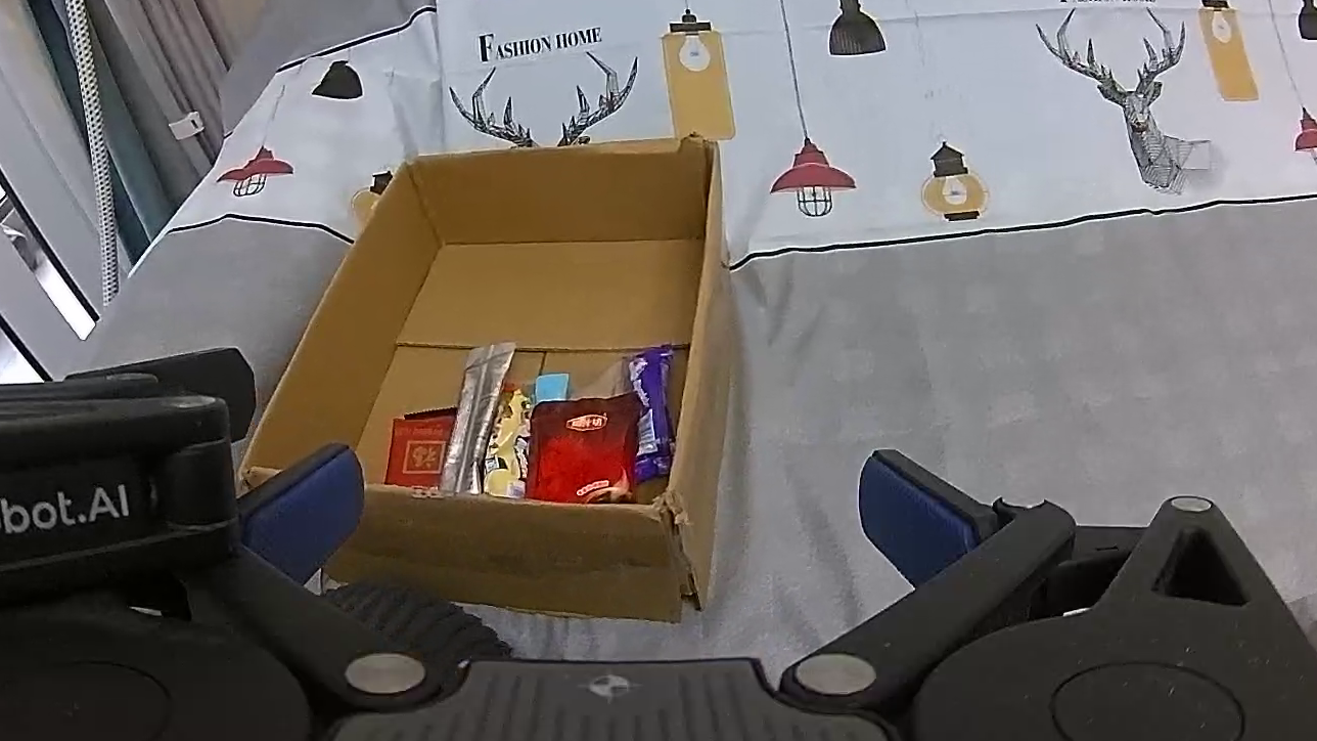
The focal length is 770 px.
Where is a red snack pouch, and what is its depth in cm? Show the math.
Location: (581, 455)
Edges: (530, 444), (636, 449)
Span in the image = √((636 − 530)² + (449 − 444)²) = 106 px
Real span ≈ 7.1 cm
Distance = focal length × real span / span in the image = 770 × 7.1 / 106 = 51.6 cm
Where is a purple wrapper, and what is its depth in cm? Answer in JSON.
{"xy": [649, 368], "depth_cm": 54.5}
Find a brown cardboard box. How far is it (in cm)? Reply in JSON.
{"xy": [581, 257], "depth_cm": 68.2}
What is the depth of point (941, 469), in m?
0.477
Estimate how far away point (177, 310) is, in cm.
53.4
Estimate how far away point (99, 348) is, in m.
0.507
